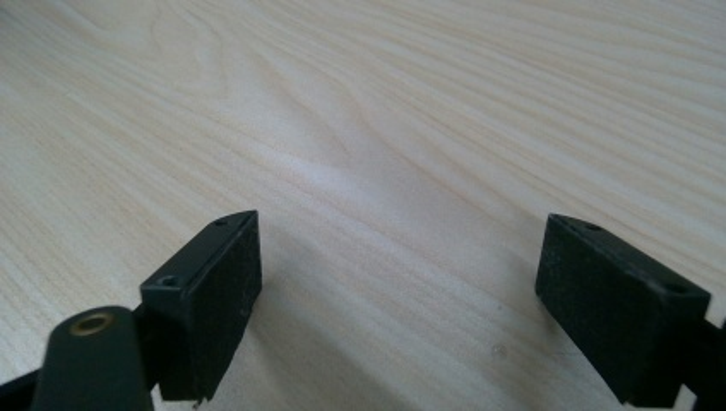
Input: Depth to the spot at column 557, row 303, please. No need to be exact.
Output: 0.09 m
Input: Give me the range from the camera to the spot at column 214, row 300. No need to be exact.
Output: 0.07 m
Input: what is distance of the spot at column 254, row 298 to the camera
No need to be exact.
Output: 0.10 m
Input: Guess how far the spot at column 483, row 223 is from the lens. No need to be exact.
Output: 0.12 m
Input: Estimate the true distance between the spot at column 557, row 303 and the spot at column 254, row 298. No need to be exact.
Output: 0.08 m
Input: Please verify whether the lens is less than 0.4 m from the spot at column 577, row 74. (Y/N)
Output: Y
